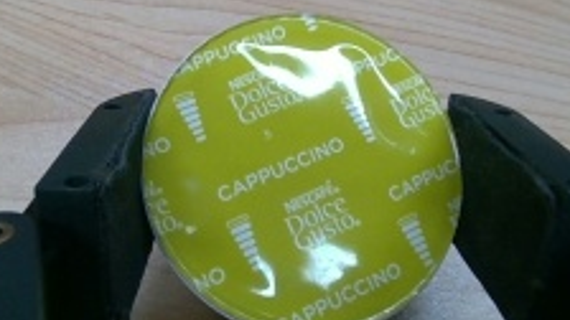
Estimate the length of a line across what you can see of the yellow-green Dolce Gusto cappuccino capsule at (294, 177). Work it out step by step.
Real size ≈ 4.6 cm
Opposite edges: (143, 177), (459, 177)
Apparent size = 459 - 143 = 316 px
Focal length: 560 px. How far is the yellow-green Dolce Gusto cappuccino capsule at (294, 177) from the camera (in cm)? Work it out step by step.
Depth = focal length * real size / apparent size = 560 * 4.6 / 316 = 8.2 cm
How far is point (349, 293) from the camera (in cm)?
7.5
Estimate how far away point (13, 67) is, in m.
0.14
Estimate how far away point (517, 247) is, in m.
0.07
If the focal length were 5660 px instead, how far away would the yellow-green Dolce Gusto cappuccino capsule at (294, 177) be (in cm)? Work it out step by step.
Depth = focal length * real size / apparent size = 5660 * 4.6 / 316 = 82.4 cm
